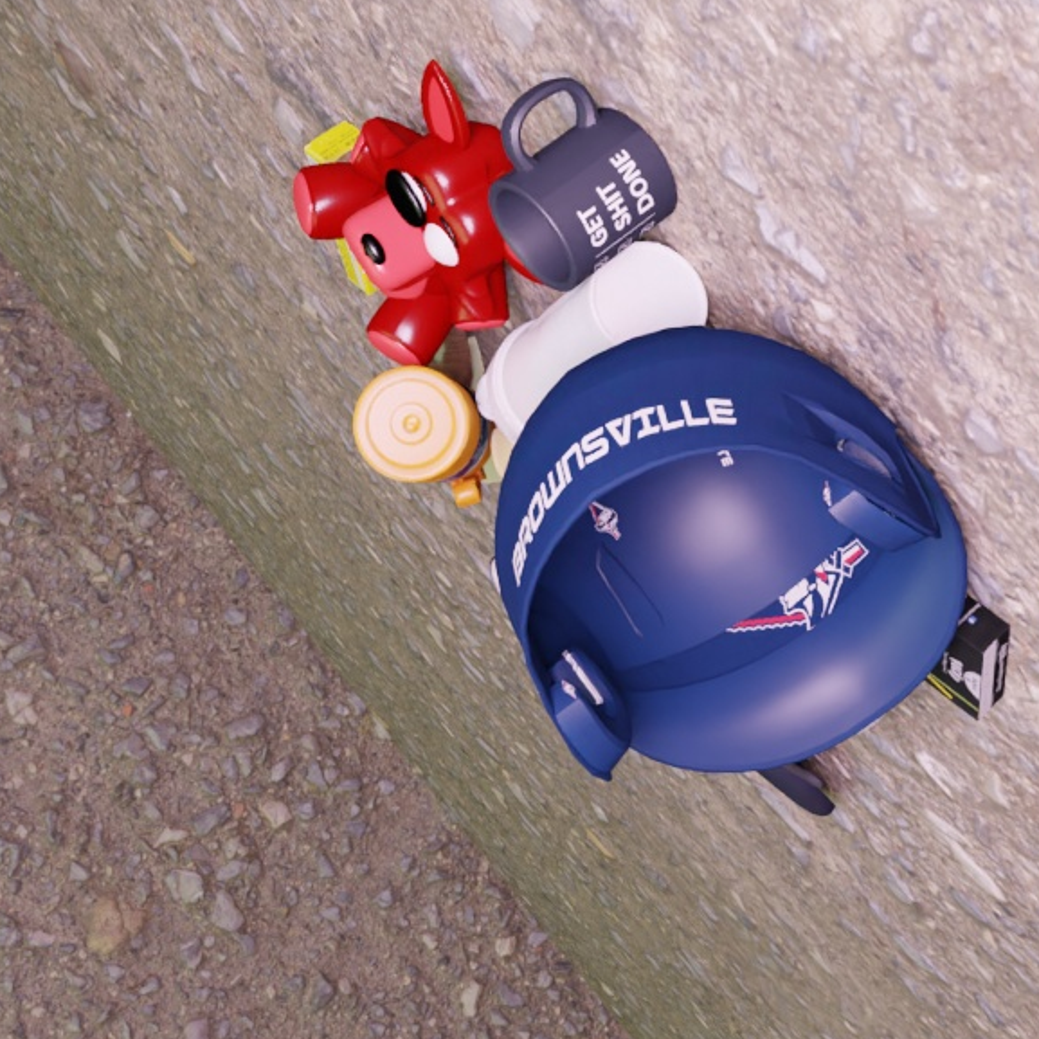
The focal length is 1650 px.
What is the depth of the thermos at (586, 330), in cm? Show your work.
Edge pixels: (476, 401), (695, 270)
Actual size across the view ≈ 16.0 cm
Apparent size = √((695 − 476)² + (401 − 270)²) = 255 px
Depth = focal length × actual size / apparent size = 1650 × 16.0 / 255 = 103.5 cm
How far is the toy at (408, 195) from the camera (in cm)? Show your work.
Edge pixels: (373, 117), (501, 328)
Actual size across the view ≈ 15.9 cm
Apparent size = √((501 − 373)² + (328 − 117)²) = 247 px
Depth = focal length × actual size / apparent size = 1650 × 15.9 / 247 = 106.2 cm
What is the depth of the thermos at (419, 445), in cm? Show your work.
Edge pixels: (368, 382), (478, 503)
Actual size across the view ≈ 11.6 cm
Apparent size = √((478 − 368)² + (503 − 382)²) = 164 px
Depth = focal length × actual size / apparent size = 1650 × 11.6 / 164 = 116.7 cm
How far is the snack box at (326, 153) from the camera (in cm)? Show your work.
Edge pixels: (345, 121), (364, 295)
Actual size across the view ≈ 13.3 cm
Apparent size = √((364 − 345)² + (295 − 121)²) = 175 px
Depth = focal length × actual size / apparent size = 1650 × 13.3 / 175 = 125.4 cm
